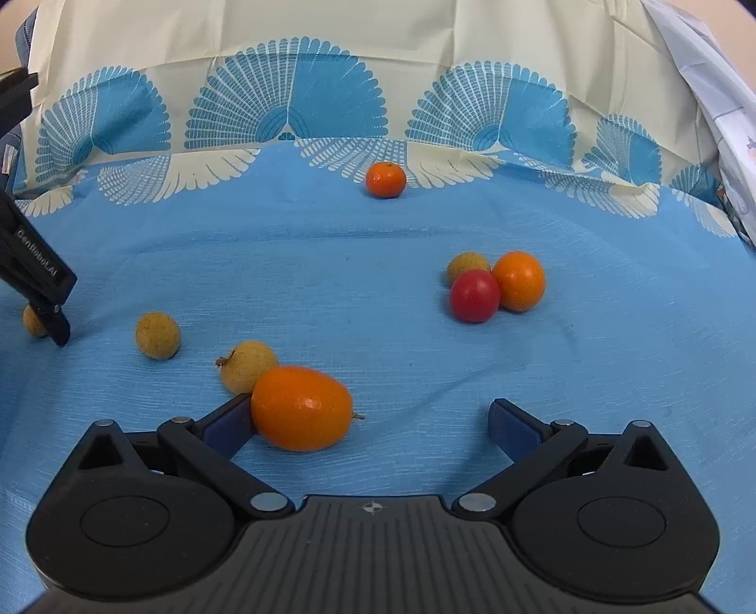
Viewing this photo upside down, on which side of the red cherry tomato @ (x=474, y=295) does the orange kumquat @ (x=303, y=409) appear: left or right?
A) right B) left
Answer: A
Is it wrong to say the orange kumquat @ (x=303, y=409) isn't to the left of the red cherry tomato @ (x=474, y=295)?
A) no B) yes
Answer: B
